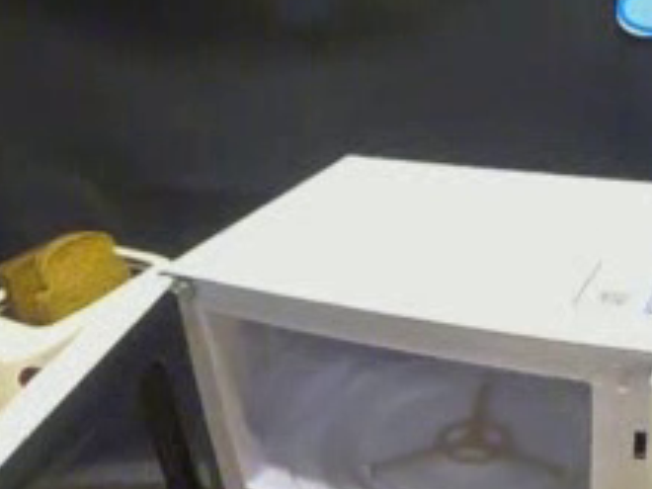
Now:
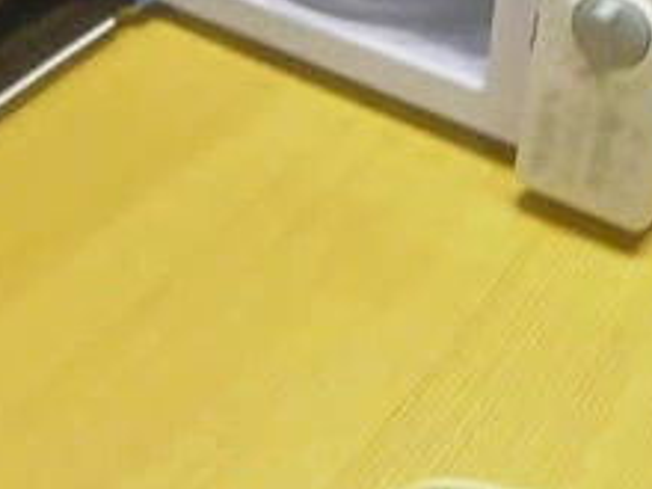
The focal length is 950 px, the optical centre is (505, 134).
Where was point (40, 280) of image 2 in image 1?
out of view
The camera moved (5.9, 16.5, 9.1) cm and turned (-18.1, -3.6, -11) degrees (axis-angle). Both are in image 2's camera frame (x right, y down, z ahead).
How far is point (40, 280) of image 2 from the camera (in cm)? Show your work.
In image 1: out of view, so can't triangulate
Estimated depth ~ 41.3 cm
